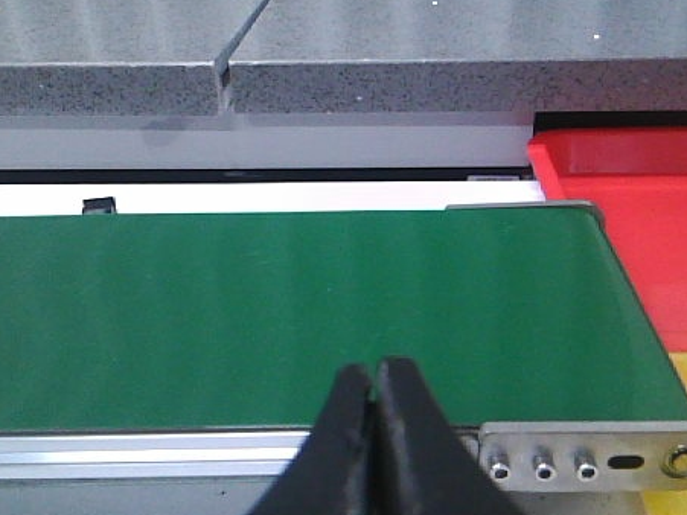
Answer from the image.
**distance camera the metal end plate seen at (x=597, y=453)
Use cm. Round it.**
The camera sees the metal end plate seen at (x=597, y=453) at a depth of 25 cm.

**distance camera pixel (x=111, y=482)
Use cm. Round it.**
The camera sees pixel (x=111, y=482) at a depth of 27 cm.

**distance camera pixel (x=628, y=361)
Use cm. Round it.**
The camera sees pixel (x=628, y=361) at a depth of 28 cm.

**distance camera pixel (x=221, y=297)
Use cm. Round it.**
The camera sees pixel (x=221, y=297) at a depth of 32 cm.

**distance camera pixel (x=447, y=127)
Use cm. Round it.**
The camera sees pixel (x=447, y=127) at a depth of 55 cm.

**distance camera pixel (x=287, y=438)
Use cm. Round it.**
The camera sees pixel (x=287, y=438) at a depth of 26 cm.

